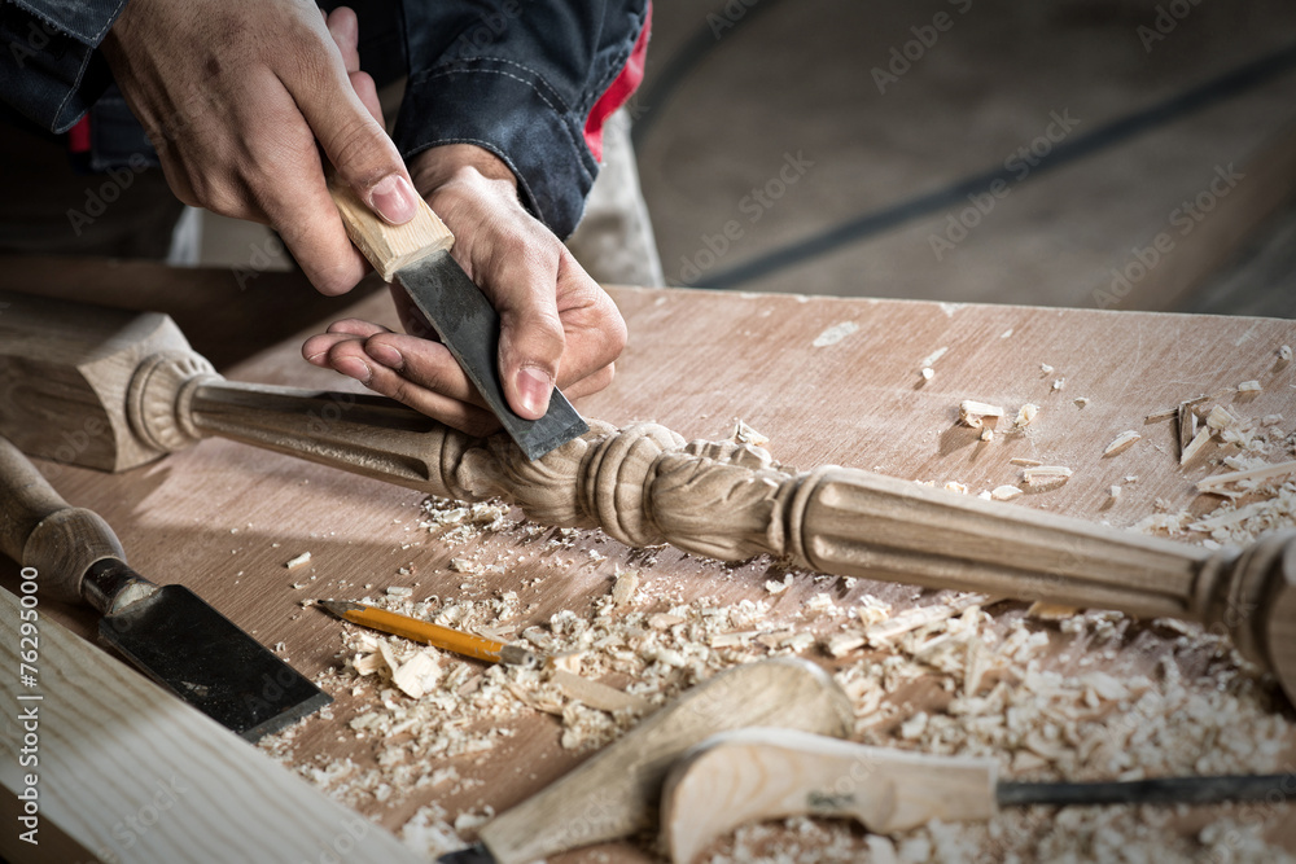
Prompt: Point column 544, row 5 or the yellow pencil at pixel column 429, row 634: which one is nearer the camera? Reply in plain English.
Response: The yellow pencil at pixel column 429, row 634, it seems.

Prompt: Depth reading at the chisel at pixel column 450, row 311 in m? Reply in plain English.
Response: Estimated at 0.666 m.

Prompt: how far between the yellow pencil at pixel column 429, row 634 and the chisel at pixel column 450, row 311
Give it in m. Reply in plain English.
Response: Looks like 0.159 m.

Prompt: Kindly provide the distance between the chisel metal blade at pixel column 210, row 663 and point column 1292, row 711. Give it in m. Reply in plain English.
Response: Close to 0.480 m.

Prompt: What is the distance between the camera and the chisel metal blade at pixel column 210, row 663 in m? Reply in plain English.
Response: Looks like 0.640 m.

Prompt: Let me check the distance from point column 741, row 636 to point column 544, row 5. Give it in m. Reply in plain English.
Response: roughly 0.446 m

Prompt: camera to point column 1292, row 711 distance pls
Give it in m. Reply in plain English.
Response: Point column 1292, row 711 sits about 0.541 m away.

